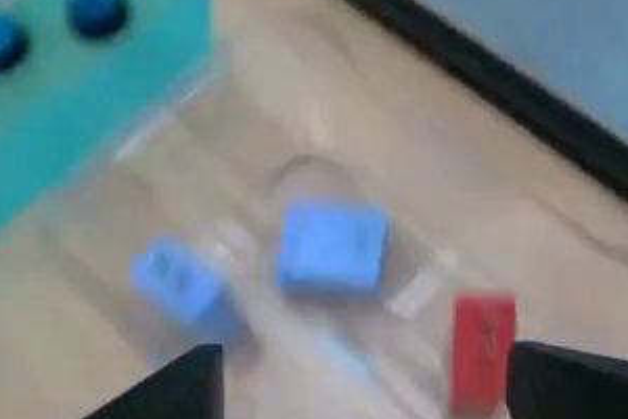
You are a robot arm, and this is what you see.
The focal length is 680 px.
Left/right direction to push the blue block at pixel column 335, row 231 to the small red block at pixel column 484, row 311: right.
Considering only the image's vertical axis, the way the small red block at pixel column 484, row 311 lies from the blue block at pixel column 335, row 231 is down.
